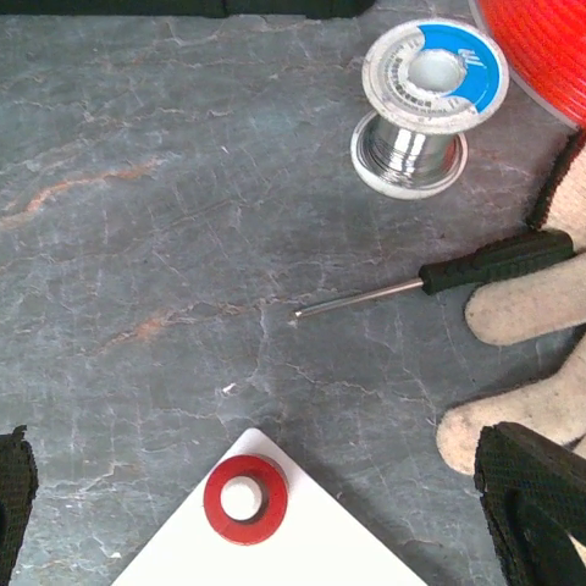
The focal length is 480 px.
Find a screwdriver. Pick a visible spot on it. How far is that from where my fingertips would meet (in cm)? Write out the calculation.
Where the fingertips would meet: pixel (241, 454), depth ≈ 9.6 cm
Screwdriver: pixel (513, 256), depth ≈ 22.9 cm
Forward = object depth - fingertip depth = 22.9 - 9.6 = 13.3 cm
Right of the fingertips ≈ 13.4 cm
Down from the fingertips ≈ -4.9 cm
Distance = √(forward² + right² + down²) = √(13.3² + 13.4² + (-4.9)²) = 19.5 cm
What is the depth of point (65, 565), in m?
0.23
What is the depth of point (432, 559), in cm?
20.8
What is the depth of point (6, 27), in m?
0.34
